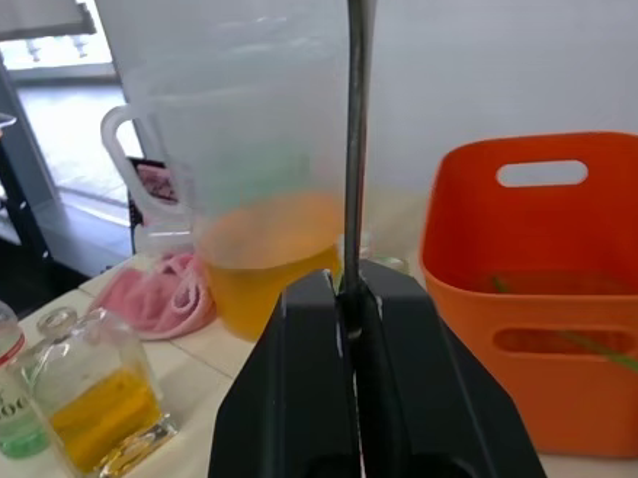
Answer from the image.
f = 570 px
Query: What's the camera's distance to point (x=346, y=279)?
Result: 0.088 m
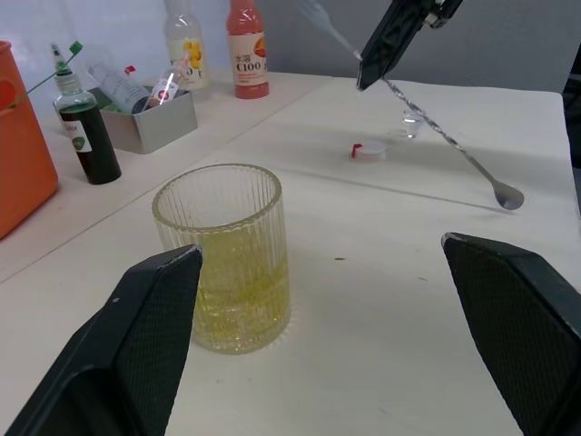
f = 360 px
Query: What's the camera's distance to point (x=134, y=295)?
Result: 0.068 m
